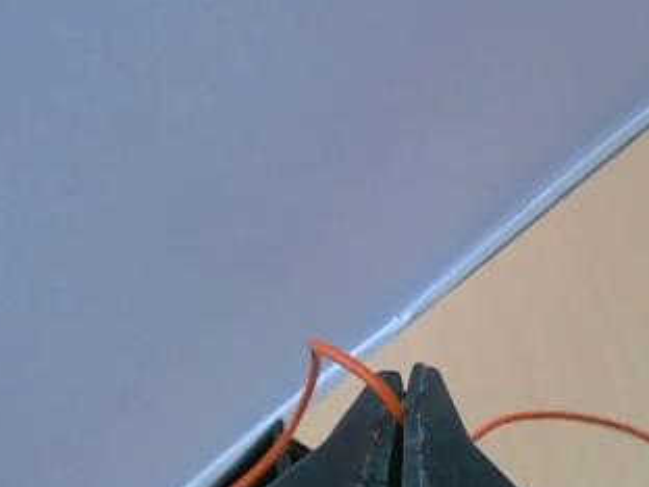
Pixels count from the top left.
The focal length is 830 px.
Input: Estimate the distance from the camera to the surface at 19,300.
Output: 774 millimetres
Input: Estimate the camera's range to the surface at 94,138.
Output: 688 millimetres
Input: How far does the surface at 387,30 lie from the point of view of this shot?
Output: 634 millimetres
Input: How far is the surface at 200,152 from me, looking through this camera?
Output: 693 millimetres
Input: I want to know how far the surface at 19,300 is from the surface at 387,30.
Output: 409 millimetres
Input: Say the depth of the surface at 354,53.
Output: 645 millimetres
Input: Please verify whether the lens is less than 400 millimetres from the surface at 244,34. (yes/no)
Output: no
